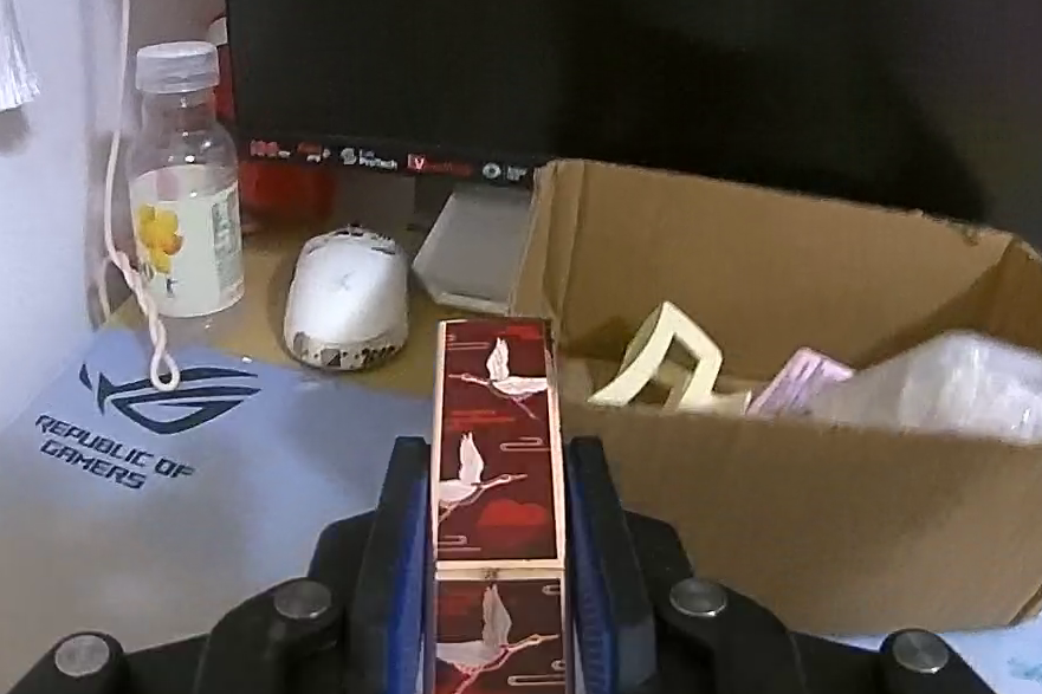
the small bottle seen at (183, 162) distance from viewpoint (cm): 31.6
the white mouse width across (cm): 5.9
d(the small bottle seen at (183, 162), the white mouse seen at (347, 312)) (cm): 10.6
